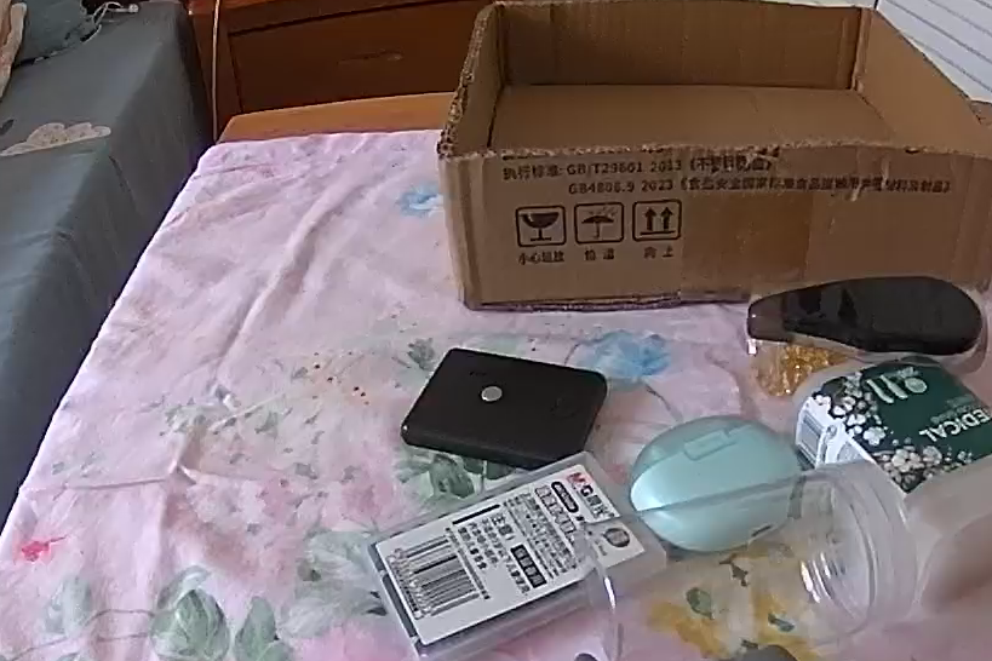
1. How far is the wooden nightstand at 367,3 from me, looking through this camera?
Its depth is about 1083 millimetres.
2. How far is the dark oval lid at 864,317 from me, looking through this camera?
Its depth is about 305 millimetres.
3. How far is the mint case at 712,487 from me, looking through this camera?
Its depth is about 293 millimetres.
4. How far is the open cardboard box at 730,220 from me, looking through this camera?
Its depth is about 369 millimetres.
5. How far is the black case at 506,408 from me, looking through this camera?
Its depth is about 336 millimetres.
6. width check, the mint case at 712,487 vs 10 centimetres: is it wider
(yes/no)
no
